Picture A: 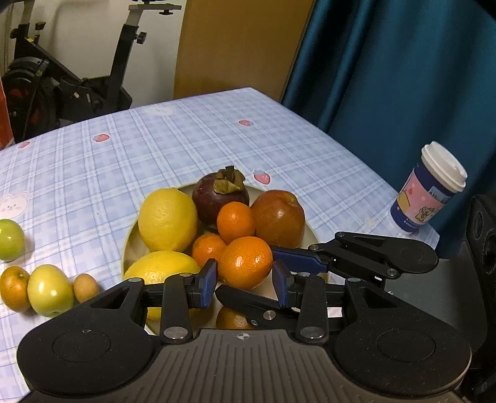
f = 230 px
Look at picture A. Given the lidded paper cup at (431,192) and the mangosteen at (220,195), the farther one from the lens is the lidded paper cup.
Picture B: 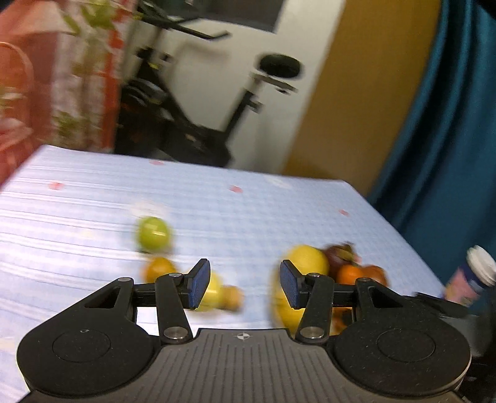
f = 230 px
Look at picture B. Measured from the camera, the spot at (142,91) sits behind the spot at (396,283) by sixty-one centimetres.
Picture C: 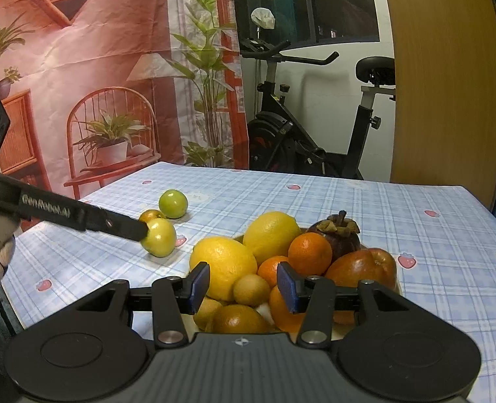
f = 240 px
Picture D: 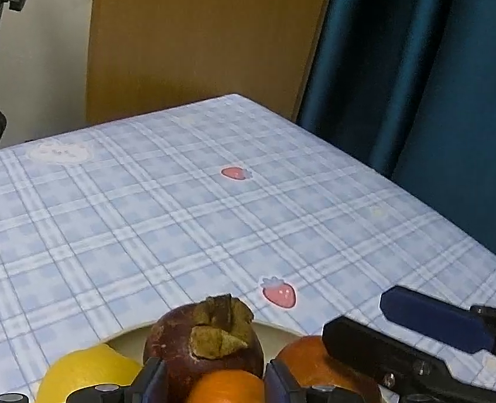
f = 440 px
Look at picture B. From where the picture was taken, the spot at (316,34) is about ninety-three centimetres away.
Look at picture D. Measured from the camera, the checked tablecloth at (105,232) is thirty-one centimetres away.
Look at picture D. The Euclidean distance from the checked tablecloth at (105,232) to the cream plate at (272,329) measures fifteen centimetres.
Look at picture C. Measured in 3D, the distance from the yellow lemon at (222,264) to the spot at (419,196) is forty centimetres.
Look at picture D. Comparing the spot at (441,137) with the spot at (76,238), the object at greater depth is the spot at (441,137).
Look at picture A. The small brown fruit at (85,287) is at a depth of fifteen centimetres.
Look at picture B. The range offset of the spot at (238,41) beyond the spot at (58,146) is thirty-three centimetres.
